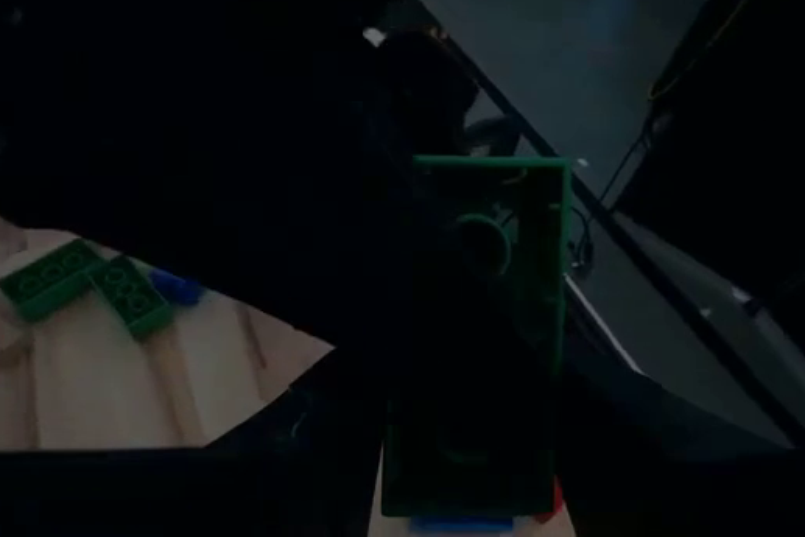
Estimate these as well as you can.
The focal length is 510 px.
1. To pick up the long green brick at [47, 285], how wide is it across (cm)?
3.8
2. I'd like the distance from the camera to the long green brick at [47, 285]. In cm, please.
36.8
